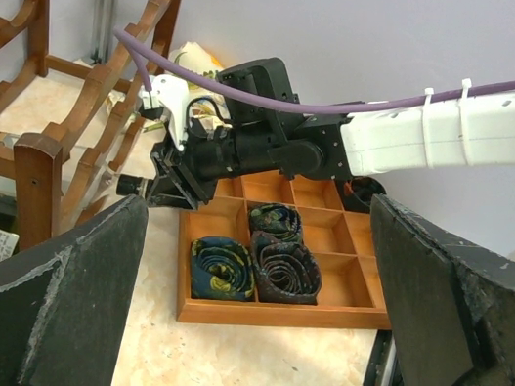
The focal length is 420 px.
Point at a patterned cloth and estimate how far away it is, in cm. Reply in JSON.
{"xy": [220, 268], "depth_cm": 54.0}
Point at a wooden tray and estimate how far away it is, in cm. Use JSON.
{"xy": [349, 308], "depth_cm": 54.8}
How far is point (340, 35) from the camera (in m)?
0.679
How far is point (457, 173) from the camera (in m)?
0.697
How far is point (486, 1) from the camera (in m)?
0.575
